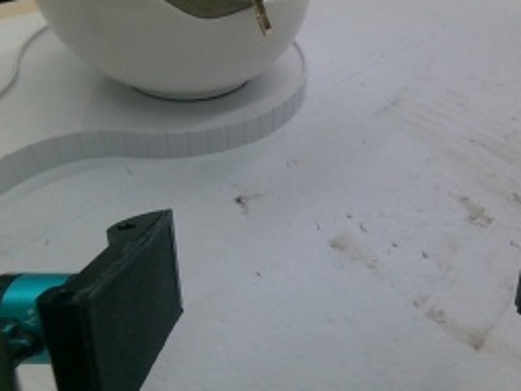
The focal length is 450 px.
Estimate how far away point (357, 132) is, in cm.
26.0
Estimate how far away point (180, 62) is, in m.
0.201
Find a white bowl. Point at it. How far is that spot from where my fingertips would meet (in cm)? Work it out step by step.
Where the fingertips would meet: pixel (347, 260), depth ≈ 11.4 cm
White bowl: pixel (182, 56), depth ≈ 19.8 cm
Ahead = object depth − fingertip depth = 19.8 − 11.4 = 8.4 cm
Right of the fingertips ≈ -6.6 cm
Down from the fingertips ≈ -8.5 cm
Straight-line distance = √(ahead² + right² + down²) = √(8.4² + (-6.6)² + (-8.5)²) = 13.7 cm
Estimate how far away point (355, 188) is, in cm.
22.6
